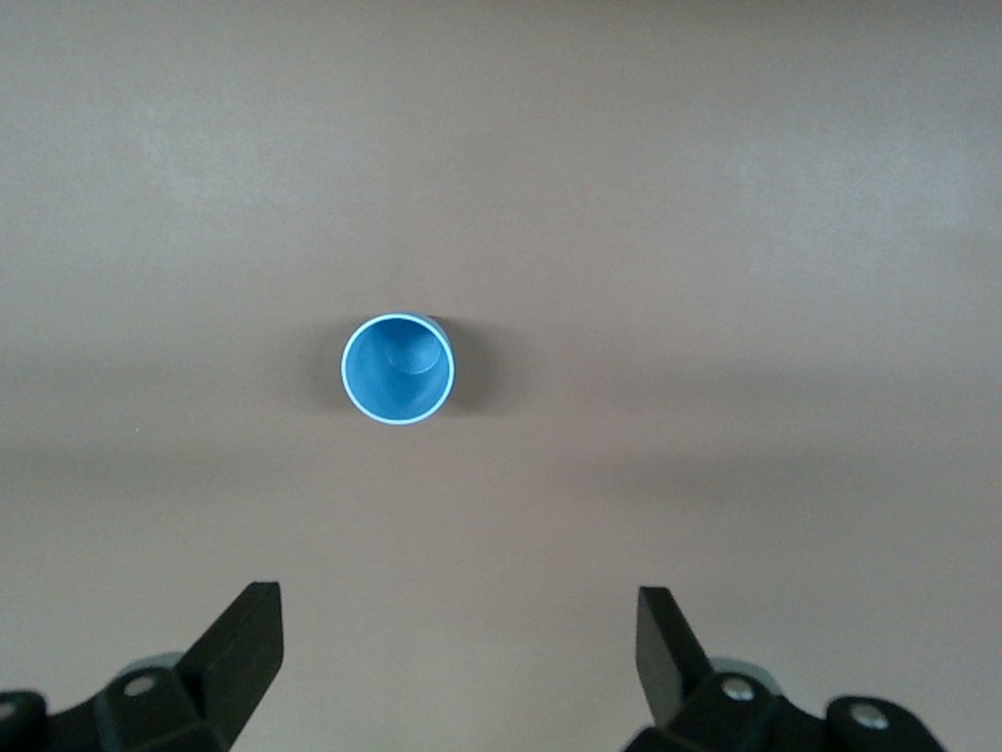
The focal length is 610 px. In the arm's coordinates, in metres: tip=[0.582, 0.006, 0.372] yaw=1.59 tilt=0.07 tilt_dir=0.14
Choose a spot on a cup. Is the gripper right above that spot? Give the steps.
Cup: pixel (398, 367)
Spot straight below the gripper: (484, 367)
Error right in the picture: about -0.075 m
Error up in the picture: about 0.001 m
Picture right, in the arm's axes = (cos(yaw), sin(yaw)) = (cos(1.59), sin(1.59)) = (-0.019, 1.000)
Picture up, in the arm's axes = (-sin(yaw), cos(yaw)) = (-1.000, -0.019)
Move = error right * picture right + error up * picture up = -0.075 * (-0.019, 1.000) + 0.001 * (-1.000, -0.019) = (0.000, -0.075) m
New position = tip + move = (0.582, 0.006) + (0.000, -0.075) = (0.582, -0.069) m
Length of the move = sqrt(0.000^2 + (-0.075)^2) = 0.075 m
Lined up (within 0.02 m)? 0.075 >= 0.02, so no
